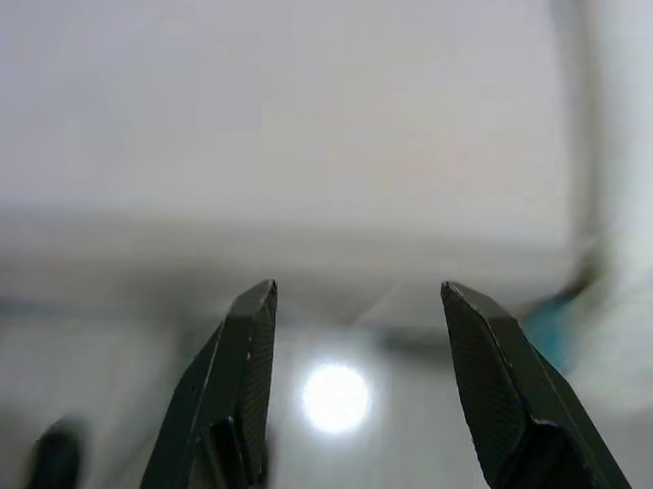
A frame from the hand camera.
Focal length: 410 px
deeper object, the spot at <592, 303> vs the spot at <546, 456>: the spot at <592, 303>
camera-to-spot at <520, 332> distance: 8.0 centimeters
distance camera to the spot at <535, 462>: 7.0 centimeters
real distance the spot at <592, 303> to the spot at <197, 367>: 30.5 centimeters
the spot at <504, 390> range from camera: 7.3 centimeters
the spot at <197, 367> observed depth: 7.7 centimeters
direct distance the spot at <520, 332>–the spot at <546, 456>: 2.2 centimeters
